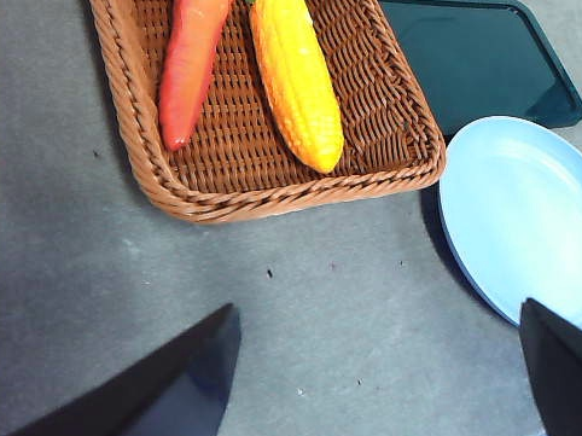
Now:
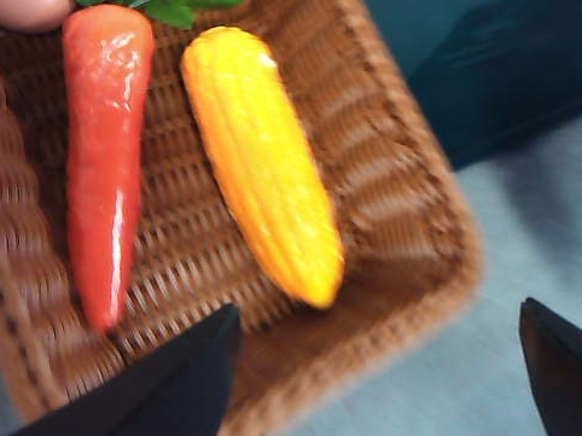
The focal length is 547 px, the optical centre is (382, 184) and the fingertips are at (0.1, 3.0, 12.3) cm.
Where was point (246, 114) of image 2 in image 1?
[292, 35]
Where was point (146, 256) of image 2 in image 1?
[204, 125]
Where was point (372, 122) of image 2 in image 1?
[376, 70]
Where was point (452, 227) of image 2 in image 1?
[427, 138]
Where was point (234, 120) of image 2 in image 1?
[284, 38]
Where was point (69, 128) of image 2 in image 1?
[172, 28]
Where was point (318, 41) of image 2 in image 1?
[344, 19]
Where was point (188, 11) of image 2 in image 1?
out of view
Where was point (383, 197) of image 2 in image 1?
[379, 123]
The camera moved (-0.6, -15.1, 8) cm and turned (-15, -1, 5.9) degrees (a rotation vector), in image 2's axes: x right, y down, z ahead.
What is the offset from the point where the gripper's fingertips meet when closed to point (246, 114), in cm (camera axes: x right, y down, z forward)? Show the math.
In image 1: (292, 35)
Lens distortion: small
Without the rotation = (292, 35) rotated by (15, 1, -5.9) degrees = (268, -122)
Parallax in y = -122 - 114 = -236 px
Pixels from centre = -122 - 184 = -306 px
Depth = (focal length * move down - pixels from centre * move ahead) / parallax = (547 * (-15.1) - (-306) * 8) / (-236) = (-8259.7 - (-2448)) / (-236) = -5811.7 / (-236) = 24.6 cm
Right of the camera = (x - centre x) * depth / focal length = (246 - 382) * 24.6 / 547 = -6.1 cm
Down from the camera = (y - centre y) * depth / focal length = (114 - 184) * 24.6 / 547 = -3.1 cm
Offset = (right, down, depth) - fingertips = (-6.1, -3.1, 24.6) - (0.1, 3.0, 12.3) = (-6.2, -6.1, 12.3) cm
Between the fingers? no
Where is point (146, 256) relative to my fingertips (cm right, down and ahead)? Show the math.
In image 1: (204, 125)
Lens distortion: small
Without the rotation = (204, 125) rotated by (15, 1, -5.9) degrees = (191, -7)
Parallax in y = -7 - 256 = -263 px
Pixels from centre = -7 - 184 = -191 px
Depth = (focal length * move down - pixels from centre * move ahead) / parallax = (547 * (-15.1) - (-191) * 8) / (-263) = (-8259.7 - (-1528)) / (-263) = -6731.7 / (-263) = 25.6 cm
Right of the camera = (x - centre x) * depth / focal length = (146 - 382) * 25.6 / 547 = -11.0 cm
Down from the camera = (y - centre y) * depth / focal length = (256 - 184) * 25.6 / 547 = 3.4 cm
Offset = (right, down, depth) - fingertips = (-11.0, 3.4, 25.6) - (0.1, 3.0, 12.3) = (-11.1, 0.4, 13.3) cm
Between the fingers? no
